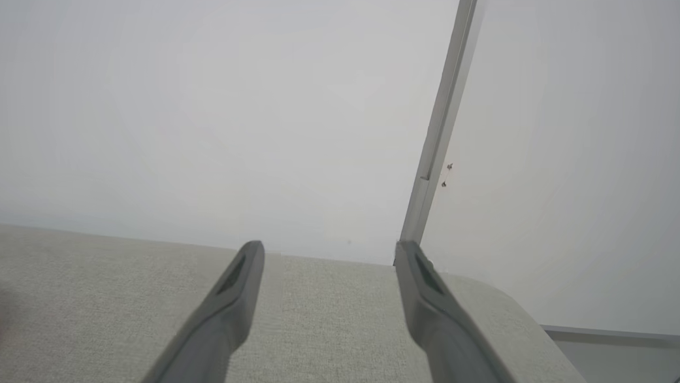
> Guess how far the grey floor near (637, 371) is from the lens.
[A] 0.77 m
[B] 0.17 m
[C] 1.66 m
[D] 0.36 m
A
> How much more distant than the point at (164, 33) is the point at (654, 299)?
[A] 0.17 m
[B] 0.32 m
B
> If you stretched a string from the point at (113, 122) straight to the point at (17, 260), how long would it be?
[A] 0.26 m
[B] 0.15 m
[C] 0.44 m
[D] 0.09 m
A
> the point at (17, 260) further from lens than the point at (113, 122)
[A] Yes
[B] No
B
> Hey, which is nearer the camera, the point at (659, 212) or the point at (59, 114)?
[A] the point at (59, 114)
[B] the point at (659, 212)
A
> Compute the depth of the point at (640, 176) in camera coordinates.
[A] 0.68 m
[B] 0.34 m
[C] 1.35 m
A
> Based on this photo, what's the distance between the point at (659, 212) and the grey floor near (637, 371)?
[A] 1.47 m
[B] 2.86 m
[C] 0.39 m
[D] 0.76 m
C
